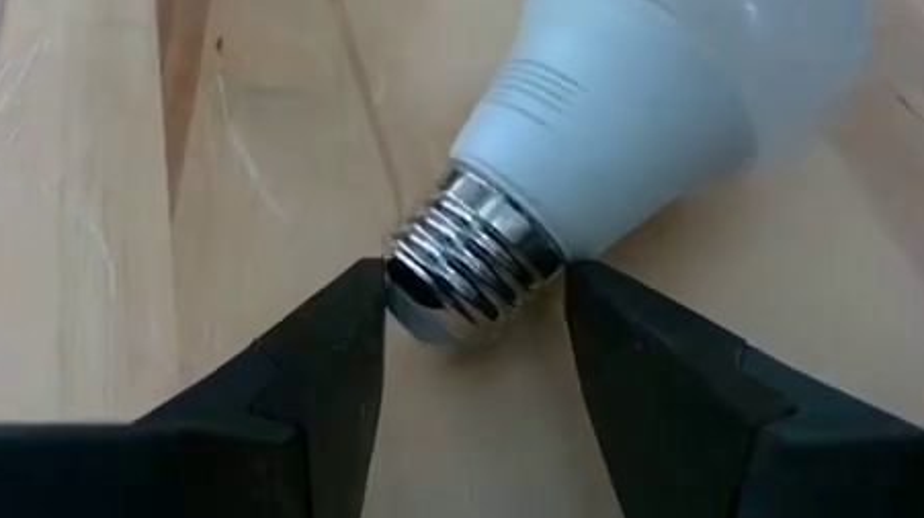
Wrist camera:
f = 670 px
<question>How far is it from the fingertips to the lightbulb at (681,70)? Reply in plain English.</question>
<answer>The distance separating the lightbulb at (681,70) from the fingertips is 46 millimetres.</answer>
